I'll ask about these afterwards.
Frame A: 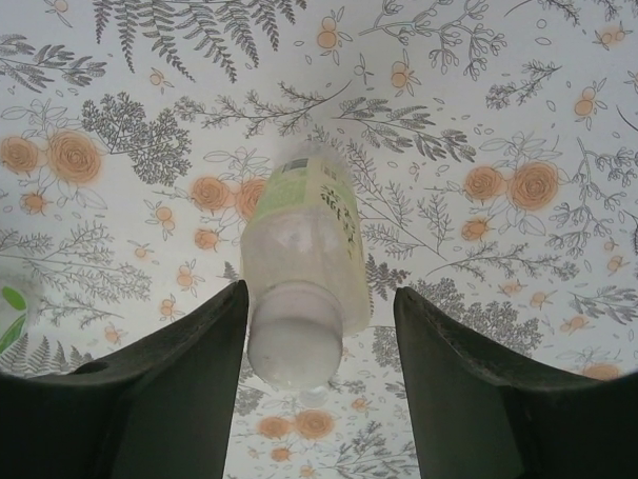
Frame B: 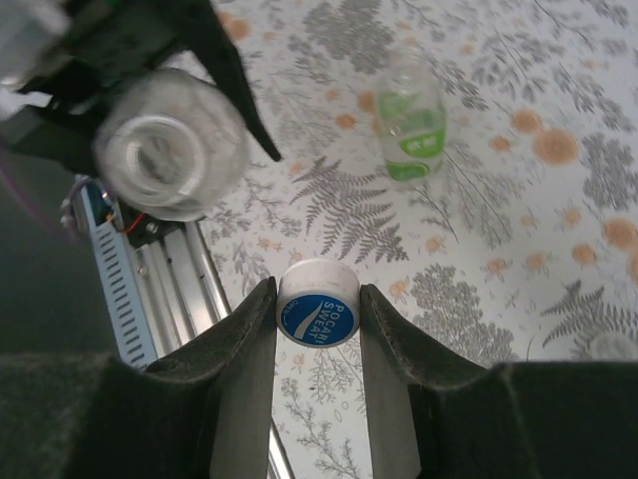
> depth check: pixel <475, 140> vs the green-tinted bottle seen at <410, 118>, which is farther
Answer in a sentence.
That's pixel <475, 140>.
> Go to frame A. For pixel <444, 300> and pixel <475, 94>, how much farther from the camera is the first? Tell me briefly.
0.065 m, approximately.
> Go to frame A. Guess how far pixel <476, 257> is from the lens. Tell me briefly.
Close to 0.347 m.
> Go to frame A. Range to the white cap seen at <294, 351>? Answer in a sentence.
I'd say 0.130 m.
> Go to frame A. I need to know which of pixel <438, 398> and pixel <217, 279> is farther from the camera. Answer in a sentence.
The more distant is pixel <217, 279>.
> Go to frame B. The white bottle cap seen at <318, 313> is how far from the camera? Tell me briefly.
0.137 m.
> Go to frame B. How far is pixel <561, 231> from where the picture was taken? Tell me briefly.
0.391 m, roughly.
